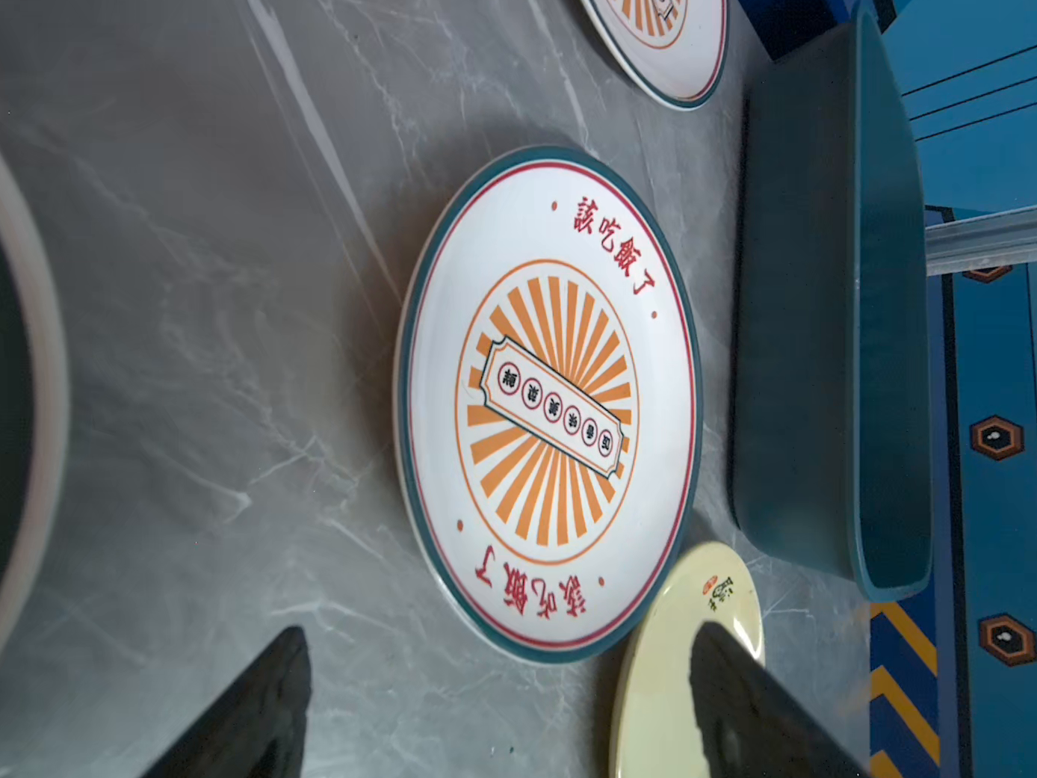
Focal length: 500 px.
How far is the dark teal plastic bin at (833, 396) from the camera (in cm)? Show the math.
Physical size ≈ 30.0 cm
Opposite edges: (831, 30), (831, 572)
Size in the image = 572 - 30 = 542 px
Distance from the camera = focal length × physical size / size in the image = 500 × 30.0 / 542 = 27.7 cm
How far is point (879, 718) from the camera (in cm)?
57.5
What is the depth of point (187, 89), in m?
0.122
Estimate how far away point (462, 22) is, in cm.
18.5
